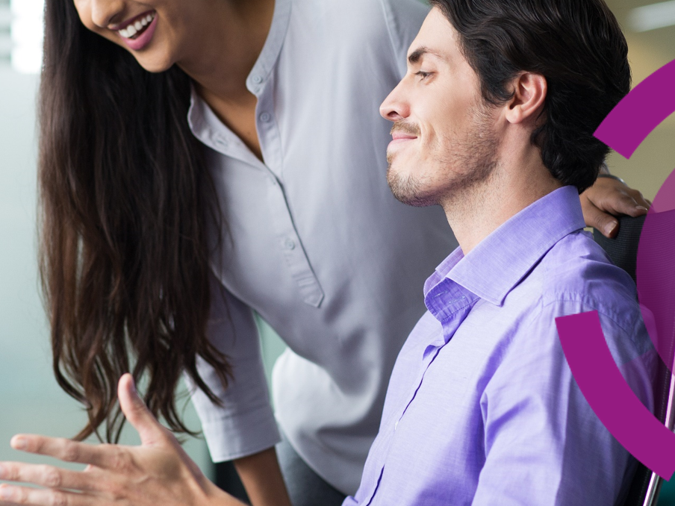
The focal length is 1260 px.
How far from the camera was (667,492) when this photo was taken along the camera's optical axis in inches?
170

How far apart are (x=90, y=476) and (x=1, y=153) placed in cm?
299

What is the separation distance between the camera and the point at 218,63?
1749 millimetres

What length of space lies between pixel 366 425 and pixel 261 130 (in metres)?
0.47

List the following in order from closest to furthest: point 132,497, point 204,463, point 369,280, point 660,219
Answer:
point 132,497
point 660,219
point 369,280
point 204,463

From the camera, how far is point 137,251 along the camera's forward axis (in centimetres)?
182

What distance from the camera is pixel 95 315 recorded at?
5.95 feet

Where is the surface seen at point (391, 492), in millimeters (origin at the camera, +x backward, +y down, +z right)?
(-1252, 237, 53)

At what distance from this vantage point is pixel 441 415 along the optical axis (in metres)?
1.21

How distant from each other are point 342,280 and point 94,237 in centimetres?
36

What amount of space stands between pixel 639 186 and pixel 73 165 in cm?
337

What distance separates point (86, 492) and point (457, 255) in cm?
56

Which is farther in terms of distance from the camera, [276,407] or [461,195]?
[276,407]

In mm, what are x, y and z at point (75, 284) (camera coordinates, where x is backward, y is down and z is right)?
(-1810, 46, -381)

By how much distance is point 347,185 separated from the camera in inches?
68.9

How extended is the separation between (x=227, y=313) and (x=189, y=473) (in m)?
0.84

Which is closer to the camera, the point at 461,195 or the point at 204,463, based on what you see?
the point at 461,195

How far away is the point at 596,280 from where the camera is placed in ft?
3.91

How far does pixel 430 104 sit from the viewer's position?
1389 mm

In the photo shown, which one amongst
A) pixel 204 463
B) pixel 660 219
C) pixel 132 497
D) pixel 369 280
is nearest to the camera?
pixel 132 497

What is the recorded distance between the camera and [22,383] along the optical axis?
389 cm

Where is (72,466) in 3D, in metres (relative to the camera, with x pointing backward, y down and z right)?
(-3.47, 0.60, -0.74)
